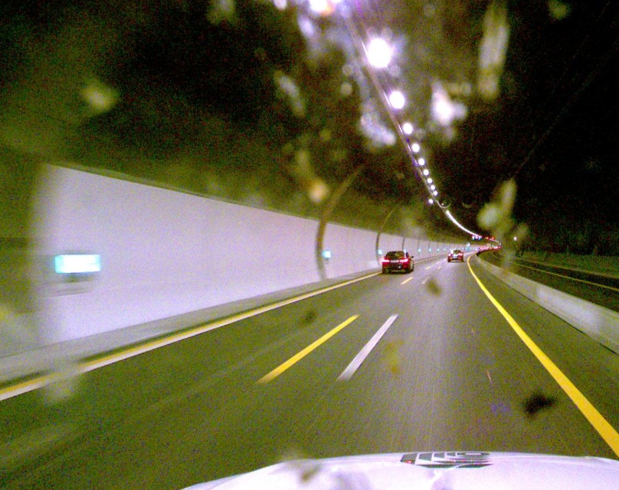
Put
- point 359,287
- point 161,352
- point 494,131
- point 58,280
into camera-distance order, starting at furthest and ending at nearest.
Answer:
point 494,131 → point 359,287 → point 58,280 → point 161,352

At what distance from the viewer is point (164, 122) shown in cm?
1255

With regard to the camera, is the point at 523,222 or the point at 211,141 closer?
the point at 211,141

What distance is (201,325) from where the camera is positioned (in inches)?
472

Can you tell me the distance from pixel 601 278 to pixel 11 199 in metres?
23.2

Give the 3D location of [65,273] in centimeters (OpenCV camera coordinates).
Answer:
(-416, 51, 1108)

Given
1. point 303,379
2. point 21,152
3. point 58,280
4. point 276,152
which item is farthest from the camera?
point 276,152

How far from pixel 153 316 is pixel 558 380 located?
9860 mm

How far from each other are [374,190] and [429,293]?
1765 centimetres

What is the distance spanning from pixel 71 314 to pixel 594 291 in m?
15.1

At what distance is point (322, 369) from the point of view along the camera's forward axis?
281 inches

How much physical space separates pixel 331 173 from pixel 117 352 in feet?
56.6

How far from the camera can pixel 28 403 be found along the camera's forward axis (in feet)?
21.0

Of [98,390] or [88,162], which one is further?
[88,162]

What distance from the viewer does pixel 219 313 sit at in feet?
46.2

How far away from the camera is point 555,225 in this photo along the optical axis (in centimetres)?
4770

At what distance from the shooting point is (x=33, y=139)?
32.7 ft

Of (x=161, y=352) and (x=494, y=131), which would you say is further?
(x=494, y=131)

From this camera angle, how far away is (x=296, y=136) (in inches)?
743

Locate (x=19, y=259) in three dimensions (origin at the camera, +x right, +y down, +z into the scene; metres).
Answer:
(-4.46, 0.23, 10.11)

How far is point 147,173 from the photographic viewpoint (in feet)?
42.9

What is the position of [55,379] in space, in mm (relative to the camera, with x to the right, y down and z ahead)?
(-2941, 1608, 7515)

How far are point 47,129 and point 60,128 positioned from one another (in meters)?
0.23
